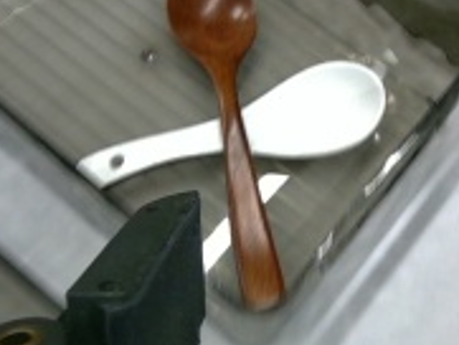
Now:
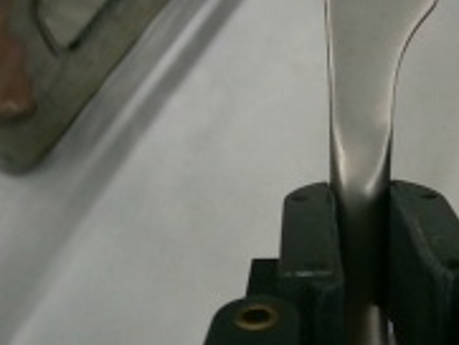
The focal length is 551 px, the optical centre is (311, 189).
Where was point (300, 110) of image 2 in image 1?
out of view
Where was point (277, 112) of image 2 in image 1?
out of view
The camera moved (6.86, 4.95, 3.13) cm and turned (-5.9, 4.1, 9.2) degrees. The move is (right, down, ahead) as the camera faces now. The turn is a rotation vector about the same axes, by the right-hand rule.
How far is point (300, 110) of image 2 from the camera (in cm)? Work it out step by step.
Same point in image 1: out of view, so can't triangulate
Depth ≈ 20.9 cm
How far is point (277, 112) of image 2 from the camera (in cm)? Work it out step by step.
Same point in image 1: out of view, so can't triangulate
Depth ≈ 20.7 cm
